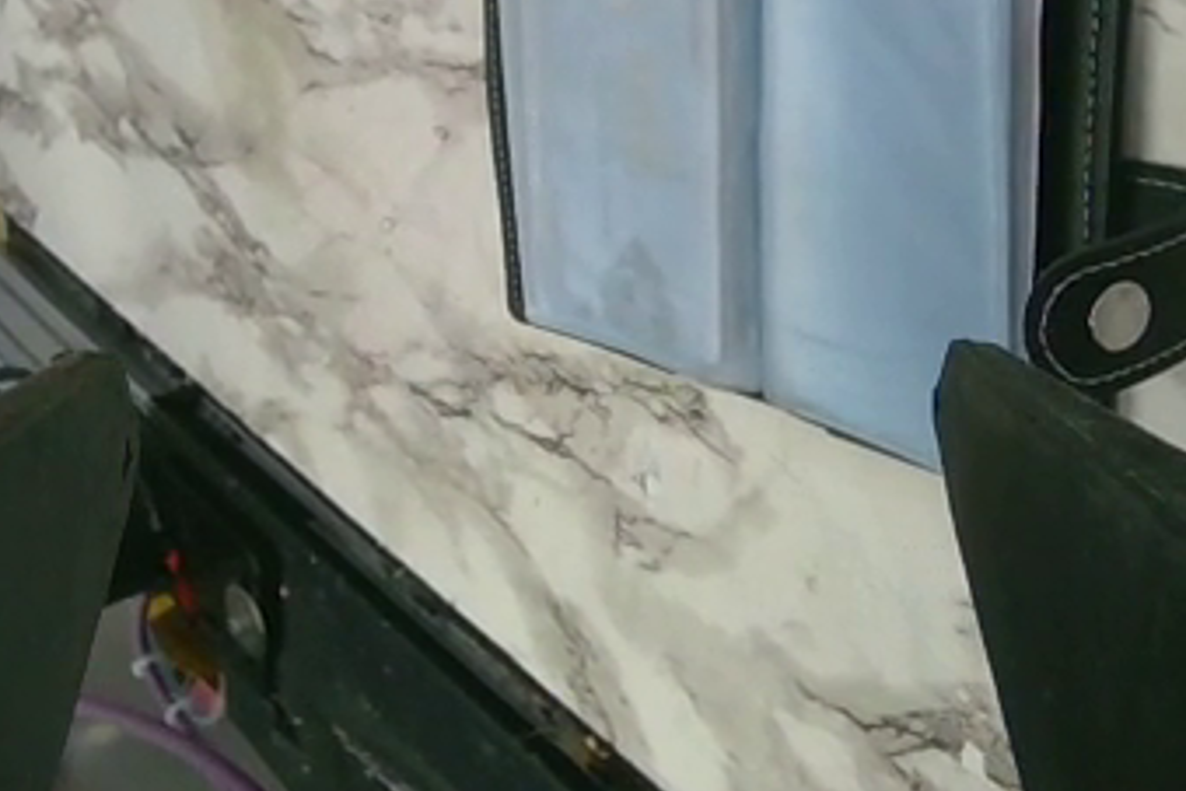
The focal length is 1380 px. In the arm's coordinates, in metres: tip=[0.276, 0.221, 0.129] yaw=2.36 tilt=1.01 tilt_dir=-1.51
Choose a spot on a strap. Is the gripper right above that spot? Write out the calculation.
Strap: pixel (1131, 306)
Where the gripper would land: (1057, 200)
Offset right in the image: about 0.023 m
Offset up in the image: about -0.006 m
Image right, in the arm's axes = (cos(yaw), sin(yaw)) = (cos(2.36), sin(2.36)) = (-0.710, 0.704)
Image up, in the arm's axes = (-sin(yaw), cos(yaw)) = (-0.704, -0.710)
Move = offset right * image right + offset up * image up = 0.023 * (-0.710, 0.704) + (-0.006) * (-0.704, -0.710) = (-0.012, 0.020) m
Target = tip + move = (0.276, 0.221) + (-0.012, 0.020) = (0.264, 0.241) m
Length of the move = sqrt((-0.012)^2 + 0.020^2) = 0.023 m
Lined up (within 0.02 m)? 0.023 >= 0.02, so no
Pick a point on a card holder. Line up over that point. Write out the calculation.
Card holder: pixel (666, 288)
Where the gripper would land: (1057, 200)
Offset right in the image: about -0.089 m
Offset up in the image: about -0.038 m
Image right, in the arm's axes = (cos(yaw), sin(yaw)) = (cos(2.36), sin(2.36)) = (-0.710, 0.704)
Image up, in the arm's axes = (-sin(yaw), cos(yaw)) = (-0.704, -0.710)
Move = offset right * image right + offset up * image up = -0.089 * (-0.710, 0.704) + (-0.038) * (-0.704, -0.710) = (0.090, -0.036) m
Target = tip + move = (0.276, 0.221) + (0.090, -0.036) = (0.366, 0.185) m
Length of the move = sqrt(0.090^2 + (-0.036)^2) = 0.097 m
Already lined up (within 0.02 m)? 0.097 >= 0.02, so no
